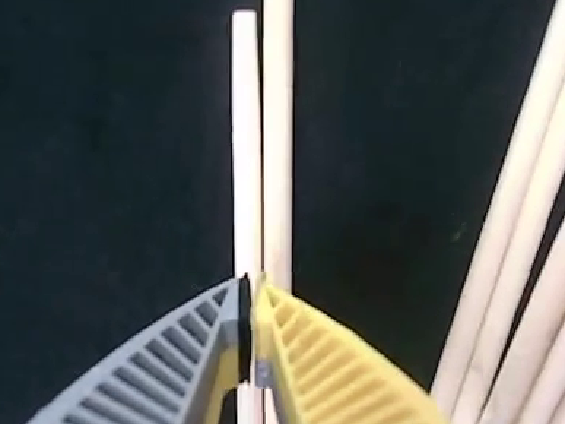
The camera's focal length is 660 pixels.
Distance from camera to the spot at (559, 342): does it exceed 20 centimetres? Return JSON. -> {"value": false}
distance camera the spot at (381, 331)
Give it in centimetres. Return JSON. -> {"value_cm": 14.1}
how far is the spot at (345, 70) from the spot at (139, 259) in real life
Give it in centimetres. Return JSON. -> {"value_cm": 5.7}
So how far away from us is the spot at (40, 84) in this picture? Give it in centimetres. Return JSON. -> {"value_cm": 12.9}
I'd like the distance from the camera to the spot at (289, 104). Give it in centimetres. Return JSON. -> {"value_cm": 12.9}
